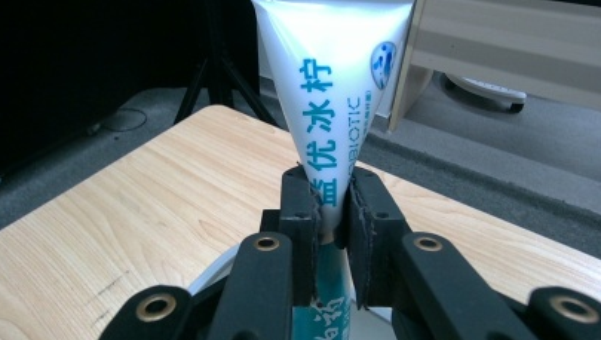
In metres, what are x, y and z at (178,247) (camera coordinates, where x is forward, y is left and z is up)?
(0.318, 0.121, -0.077)

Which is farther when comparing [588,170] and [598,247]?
[588,170]

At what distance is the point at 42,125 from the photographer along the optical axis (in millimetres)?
1205

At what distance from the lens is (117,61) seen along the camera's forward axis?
4.418 feet

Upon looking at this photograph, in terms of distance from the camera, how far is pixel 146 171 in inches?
15.69

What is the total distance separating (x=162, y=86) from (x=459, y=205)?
1.539 meters

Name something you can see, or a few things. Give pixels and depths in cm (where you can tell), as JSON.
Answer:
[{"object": "pale grey cup", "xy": [215, 273]}, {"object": "white toothpaste tube", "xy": [327, 83], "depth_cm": 7.8}]

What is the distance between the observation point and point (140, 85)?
1482mm

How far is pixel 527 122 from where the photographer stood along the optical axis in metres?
1.505

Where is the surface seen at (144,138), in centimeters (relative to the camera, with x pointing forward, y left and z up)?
(142.6, 69.2, 13.8)

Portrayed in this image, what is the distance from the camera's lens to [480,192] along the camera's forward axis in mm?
1180

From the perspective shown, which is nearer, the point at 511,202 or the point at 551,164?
the point at 511,202

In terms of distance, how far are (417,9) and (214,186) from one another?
1.071 metres

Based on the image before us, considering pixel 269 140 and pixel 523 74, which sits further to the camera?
pixel 523 74

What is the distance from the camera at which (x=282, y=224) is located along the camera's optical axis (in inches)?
3.03

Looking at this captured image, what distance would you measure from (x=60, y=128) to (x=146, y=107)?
1.354 feet

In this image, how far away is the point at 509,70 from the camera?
1077 millimetres

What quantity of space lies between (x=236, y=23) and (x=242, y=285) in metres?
1.418
